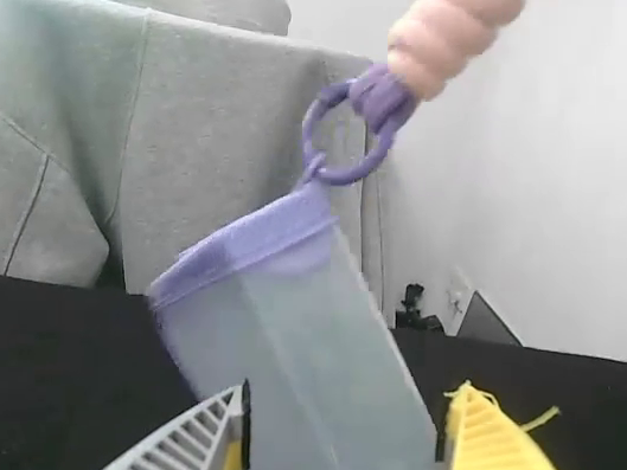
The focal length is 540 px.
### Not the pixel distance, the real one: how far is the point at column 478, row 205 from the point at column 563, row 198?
44.0 centimeters

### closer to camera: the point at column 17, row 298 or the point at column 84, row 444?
the point at column 84, row 444

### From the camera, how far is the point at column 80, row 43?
52.7 centimeters

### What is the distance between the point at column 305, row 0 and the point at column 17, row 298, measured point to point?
159.1 centimeters

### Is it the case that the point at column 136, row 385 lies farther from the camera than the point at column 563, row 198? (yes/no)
no

